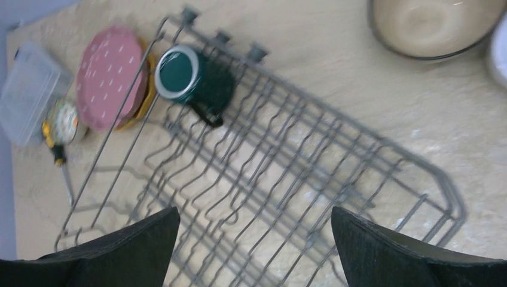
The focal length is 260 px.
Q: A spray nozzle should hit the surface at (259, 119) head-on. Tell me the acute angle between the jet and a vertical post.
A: 5 deg
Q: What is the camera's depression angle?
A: 68 deg
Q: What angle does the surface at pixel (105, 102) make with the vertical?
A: 84 deg
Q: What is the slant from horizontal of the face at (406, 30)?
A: 20 deg
